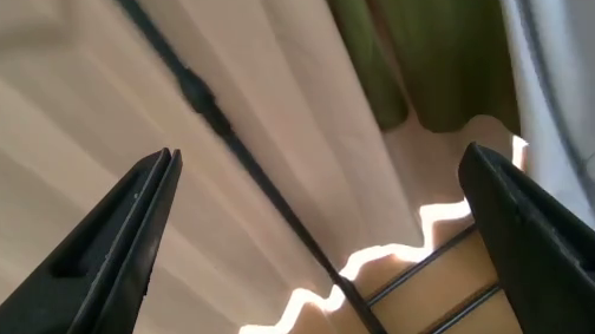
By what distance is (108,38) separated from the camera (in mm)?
580

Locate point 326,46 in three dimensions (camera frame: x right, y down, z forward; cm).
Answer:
(5.0, -20.6, 66.7)

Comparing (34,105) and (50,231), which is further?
(50,231)

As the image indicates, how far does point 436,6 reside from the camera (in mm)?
630

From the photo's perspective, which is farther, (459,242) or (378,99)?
(459,242)

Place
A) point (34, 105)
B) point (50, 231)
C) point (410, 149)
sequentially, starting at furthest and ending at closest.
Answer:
point (410, 149)
point (50, 231)
point (34, 105)

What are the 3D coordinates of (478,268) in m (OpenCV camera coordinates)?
(0.483, 0.270, 1.022)

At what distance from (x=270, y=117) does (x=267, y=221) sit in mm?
265

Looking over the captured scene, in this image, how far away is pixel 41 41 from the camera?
55.3cm

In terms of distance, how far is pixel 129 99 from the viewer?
666mm

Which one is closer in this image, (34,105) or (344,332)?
(34,105)

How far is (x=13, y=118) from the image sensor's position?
57.0 centimetres

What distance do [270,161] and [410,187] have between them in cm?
41.0

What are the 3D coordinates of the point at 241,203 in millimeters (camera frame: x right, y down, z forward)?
(-129, 85, 895)

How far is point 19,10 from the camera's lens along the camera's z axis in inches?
20.67

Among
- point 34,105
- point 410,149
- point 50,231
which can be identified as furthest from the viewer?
point 410,149

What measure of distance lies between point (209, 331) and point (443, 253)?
69.7cm

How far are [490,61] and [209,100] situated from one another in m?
0.498

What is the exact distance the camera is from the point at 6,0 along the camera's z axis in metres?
0.512

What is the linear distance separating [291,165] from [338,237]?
363mm

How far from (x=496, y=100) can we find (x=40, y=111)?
0.793m

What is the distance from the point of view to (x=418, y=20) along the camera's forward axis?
657 mm

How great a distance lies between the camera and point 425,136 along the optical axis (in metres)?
0.942
